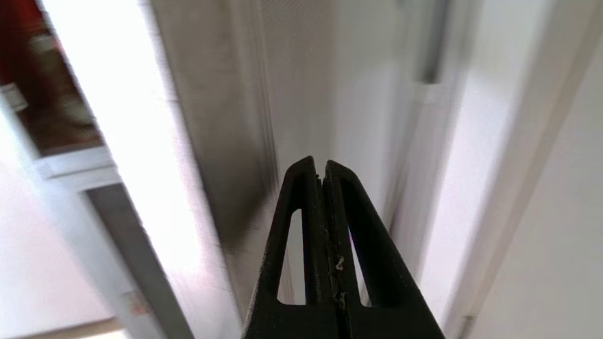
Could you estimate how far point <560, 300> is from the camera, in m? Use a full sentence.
In camera coordinates, point <560, 300> has a depth of 0.63m.
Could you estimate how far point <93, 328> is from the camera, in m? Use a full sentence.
In camera coordinates, point <93, 328> has a depth of 1.28m.
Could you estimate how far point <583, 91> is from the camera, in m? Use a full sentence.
In camera coordinates, point <583, 91> has a depth of 0.53m.
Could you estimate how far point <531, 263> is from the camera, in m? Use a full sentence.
In camera coordinates, point <531, 263> has a depth of 0.68m.
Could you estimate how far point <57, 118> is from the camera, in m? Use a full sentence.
In camera coordinates, point <57, 118> has a depth of 0.68m.
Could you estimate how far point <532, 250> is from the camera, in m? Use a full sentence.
In camera coordinates, point <532, 250> has a depth of 0.67m.
